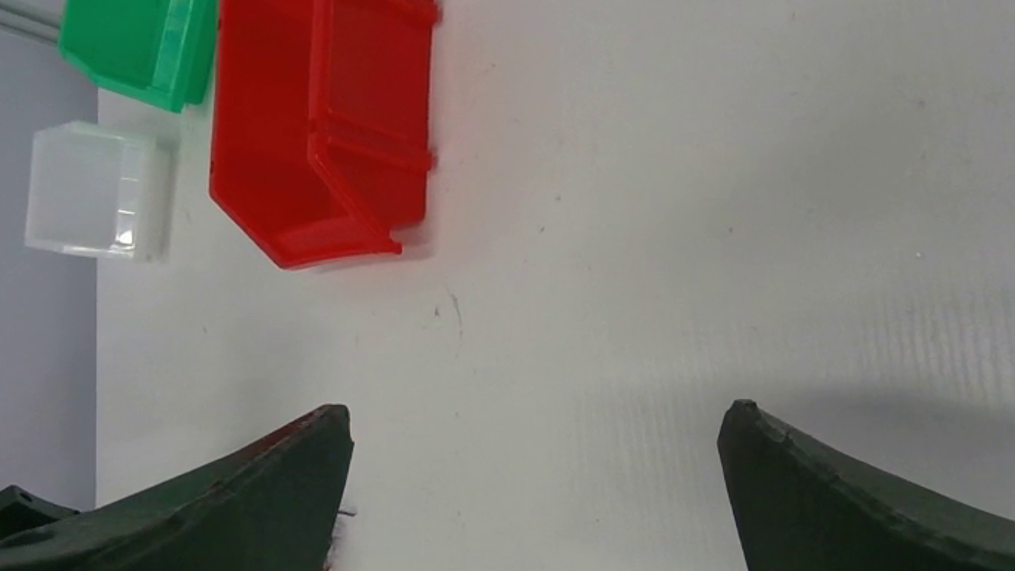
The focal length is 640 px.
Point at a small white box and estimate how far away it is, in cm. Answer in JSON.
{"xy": [101, 168], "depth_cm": 62.5}
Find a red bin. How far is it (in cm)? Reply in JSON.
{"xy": [324, 160], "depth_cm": 31.1}
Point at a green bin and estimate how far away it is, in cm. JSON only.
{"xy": [140, 18], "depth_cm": 59.2}
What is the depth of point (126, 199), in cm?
61.4
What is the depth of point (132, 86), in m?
0.546
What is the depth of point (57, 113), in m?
0.829
